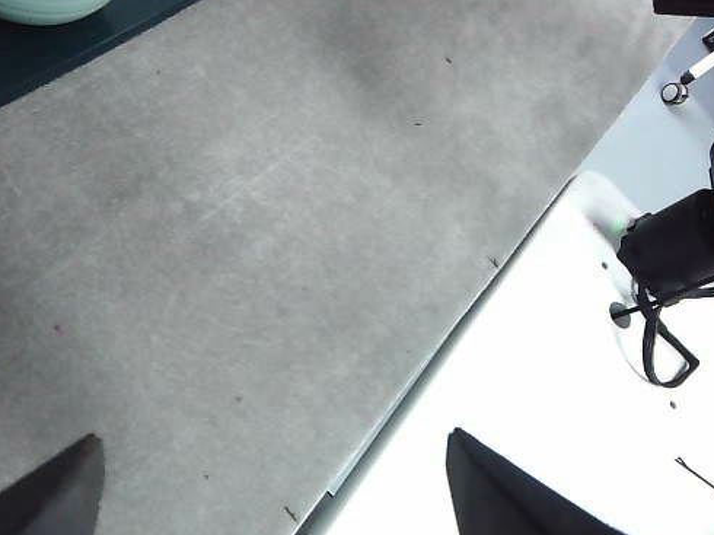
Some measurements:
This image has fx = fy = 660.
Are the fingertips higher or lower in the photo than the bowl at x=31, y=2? lower
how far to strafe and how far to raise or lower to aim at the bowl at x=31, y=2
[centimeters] 11.5 cm to the left, 8.8 cm up
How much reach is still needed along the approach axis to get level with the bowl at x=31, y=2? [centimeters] 22.9 cm
